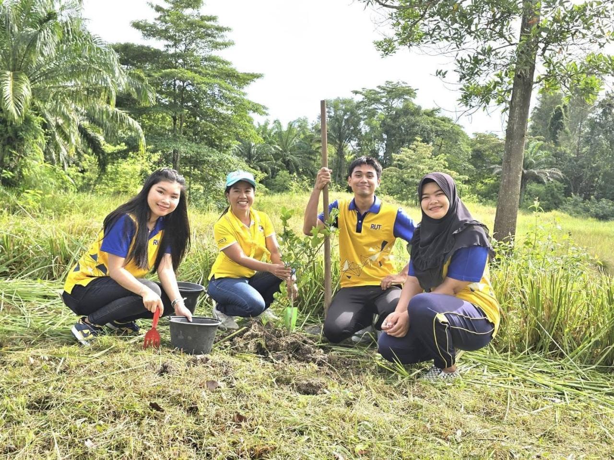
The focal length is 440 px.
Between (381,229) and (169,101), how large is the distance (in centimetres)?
1767

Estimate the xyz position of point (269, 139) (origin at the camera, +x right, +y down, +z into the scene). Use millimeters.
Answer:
(-3154, -7713, 37031)

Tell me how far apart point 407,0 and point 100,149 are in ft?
49.0

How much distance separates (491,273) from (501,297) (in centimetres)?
29

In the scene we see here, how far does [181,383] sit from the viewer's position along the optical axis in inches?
83.5

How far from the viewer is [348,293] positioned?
321 centimetres

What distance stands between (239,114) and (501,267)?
58.3 feet

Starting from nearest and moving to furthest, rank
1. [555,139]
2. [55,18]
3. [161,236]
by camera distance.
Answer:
[161,236] < [55,18] < [555,139]

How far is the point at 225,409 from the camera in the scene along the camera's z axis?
1.93 metres

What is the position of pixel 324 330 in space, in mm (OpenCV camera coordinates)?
(120, 711, 3086)

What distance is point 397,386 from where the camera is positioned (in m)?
2.39

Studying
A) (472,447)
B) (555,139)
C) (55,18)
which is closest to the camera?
(472,447)

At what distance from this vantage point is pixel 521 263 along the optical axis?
11.6 feet

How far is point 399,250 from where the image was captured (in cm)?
498

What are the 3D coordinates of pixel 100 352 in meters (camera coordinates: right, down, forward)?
(-1.16, 0.69, 2.46)

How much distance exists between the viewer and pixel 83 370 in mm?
2195

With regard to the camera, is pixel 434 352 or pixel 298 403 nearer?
pixel 298 403

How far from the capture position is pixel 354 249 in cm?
323

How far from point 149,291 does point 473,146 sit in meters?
37.0

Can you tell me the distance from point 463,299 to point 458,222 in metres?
0.44

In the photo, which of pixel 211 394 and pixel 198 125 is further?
pixel 198 125

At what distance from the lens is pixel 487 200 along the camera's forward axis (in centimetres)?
3256

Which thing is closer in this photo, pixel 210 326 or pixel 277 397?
pixel 277 397
